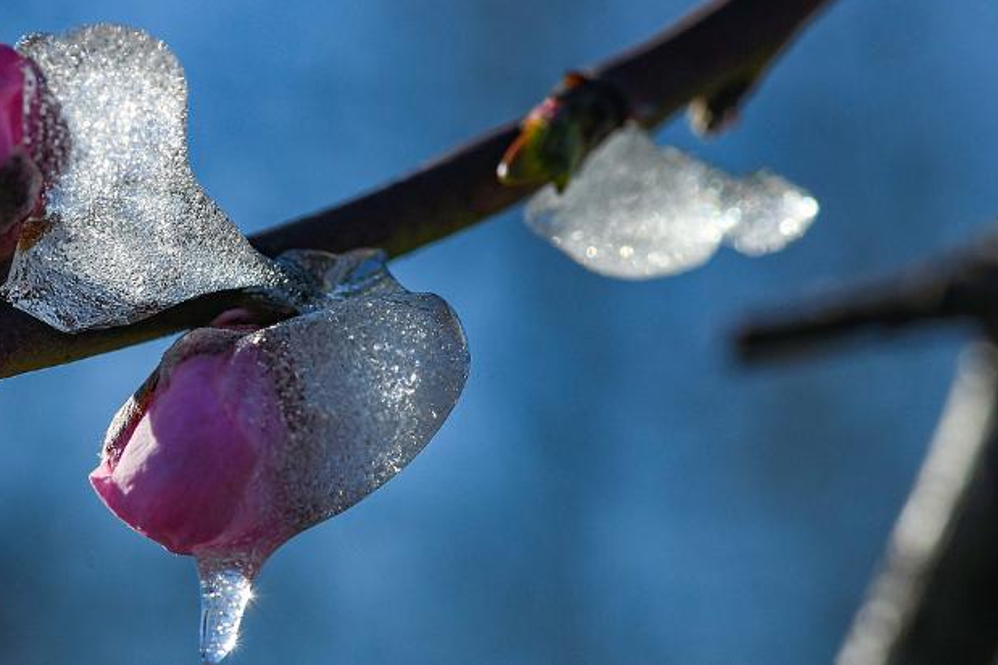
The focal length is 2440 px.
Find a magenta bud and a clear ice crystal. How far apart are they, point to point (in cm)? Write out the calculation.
Magenta bud: pixel (200, 452), depth: about 13.7 cm
Clear ice crystal: pixel (123, 192), depth: about 14.9 cm
Offset in the image plane: about 1.6 cm
Depth offset = 14.9 - 13.7 = 1.2 cm
Distance = sqrt(offset in the image plane^2 + depth offset^2) = sqrt(1.6^2 + 1.2^2) = 2.0 cm
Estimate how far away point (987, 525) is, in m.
0.159
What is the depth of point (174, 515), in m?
0.138
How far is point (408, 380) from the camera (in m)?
0.149
